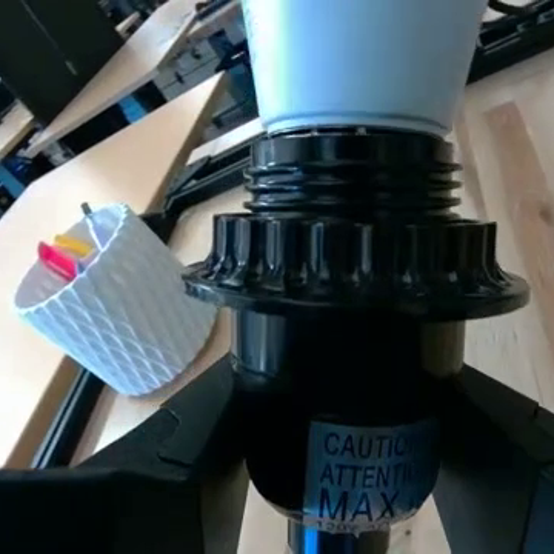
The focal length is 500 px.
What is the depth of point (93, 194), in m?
1.026
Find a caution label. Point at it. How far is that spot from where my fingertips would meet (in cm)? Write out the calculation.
Where the fingertips would meet: at (341, 368), depth ≈ 11.0 cm
Caution label: at (373, 463), depth ≈ 7.8 cm
Ahead = object depth − fingertip depth = 7.8 − 11.0 = -3.2 cm
Right of the fingertips ≈ 0.2 cm
Down from the fingertips ≈ 1.0 cm
Total distance = √(ahead² + right² + down²) = √((-3.2)² + 0.2² + 1.0²) = 3.4 cm
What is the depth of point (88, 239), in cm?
42.2
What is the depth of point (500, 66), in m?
0.477
